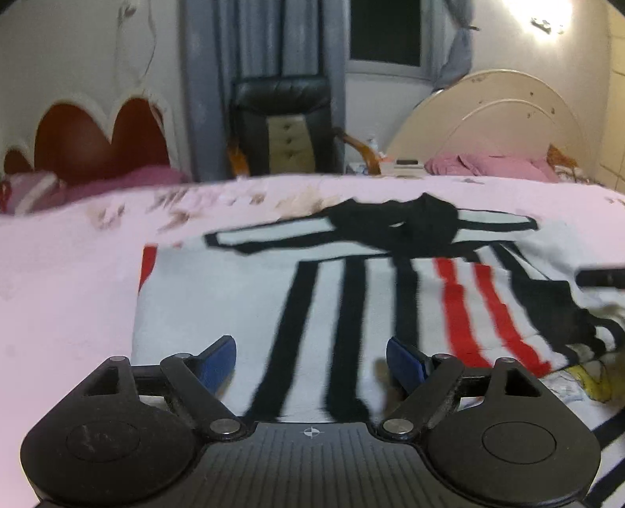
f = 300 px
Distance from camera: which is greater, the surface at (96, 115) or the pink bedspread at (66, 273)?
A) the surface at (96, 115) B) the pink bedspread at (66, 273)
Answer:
A)
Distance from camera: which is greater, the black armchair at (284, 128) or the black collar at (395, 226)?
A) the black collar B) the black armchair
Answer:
B)
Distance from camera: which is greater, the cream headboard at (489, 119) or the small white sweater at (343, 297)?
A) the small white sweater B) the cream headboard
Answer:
B)
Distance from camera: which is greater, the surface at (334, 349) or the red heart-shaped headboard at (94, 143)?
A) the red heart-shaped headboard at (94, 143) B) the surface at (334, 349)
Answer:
A)
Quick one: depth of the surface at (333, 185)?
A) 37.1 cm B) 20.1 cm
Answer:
A)
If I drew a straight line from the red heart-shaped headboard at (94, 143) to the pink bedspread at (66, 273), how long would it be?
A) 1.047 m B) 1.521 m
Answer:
B)
